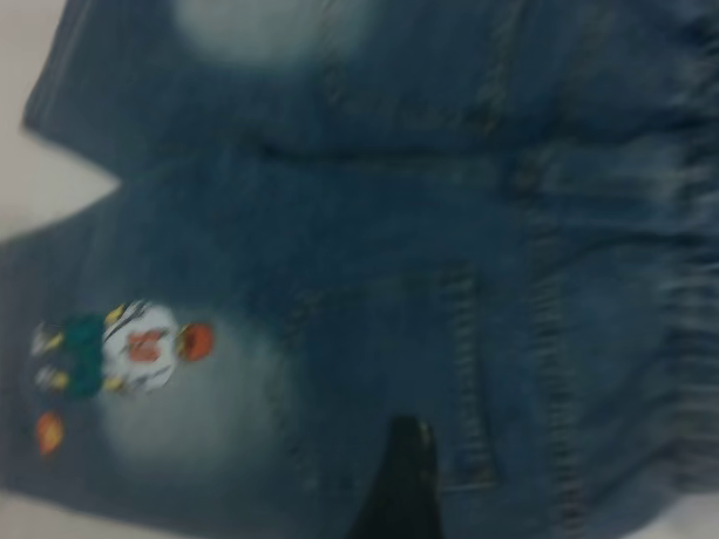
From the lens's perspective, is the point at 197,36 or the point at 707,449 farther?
the point at 197,36

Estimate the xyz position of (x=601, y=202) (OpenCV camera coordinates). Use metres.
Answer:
(0.120, -0.034, 0.359)

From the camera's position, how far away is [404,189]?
0.405 meters

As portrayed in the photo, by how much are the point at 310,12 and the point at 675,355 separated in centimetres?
30.5

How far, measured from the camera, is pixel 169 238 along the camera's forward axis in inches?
18.34

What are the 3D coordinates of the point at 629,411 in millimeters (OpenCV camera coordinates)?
(125, 66, 334)

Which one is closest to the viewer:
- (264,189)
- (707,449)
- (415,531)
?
(415,531)

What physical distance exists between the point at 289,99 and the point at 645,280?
24.7cm

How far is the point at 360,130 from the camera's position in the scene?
1.439ft

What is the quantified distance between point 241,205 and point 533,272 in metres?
0.187

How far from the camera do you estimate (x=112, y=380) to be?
0.469 m

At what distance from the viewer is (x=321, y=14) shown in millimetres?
464

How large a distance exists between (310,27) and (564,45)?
0.163 metres

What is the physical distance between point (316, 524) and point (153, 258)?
7.91 inches

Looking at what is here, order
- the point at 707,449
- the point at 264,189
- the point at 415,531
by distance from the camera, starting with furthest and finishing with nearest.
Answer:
the point at 264,189 → the point at 707,449 → the point at 415,531

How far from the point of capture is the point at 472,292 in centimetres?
37.3

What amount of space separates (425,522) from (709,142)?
0.321 m

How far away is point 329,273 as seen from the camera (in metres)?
0.412

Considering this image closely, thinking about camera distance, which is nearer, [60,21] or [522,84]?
[522,84]

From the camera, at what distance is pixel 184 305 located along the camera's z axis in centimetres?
45.1

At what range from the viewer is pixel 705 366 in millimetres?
326

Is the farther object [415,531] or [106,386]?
[106,386]

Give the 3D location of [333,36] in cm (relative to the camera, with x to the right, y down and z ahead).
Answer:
(-1.6, -14.8, 45.6)
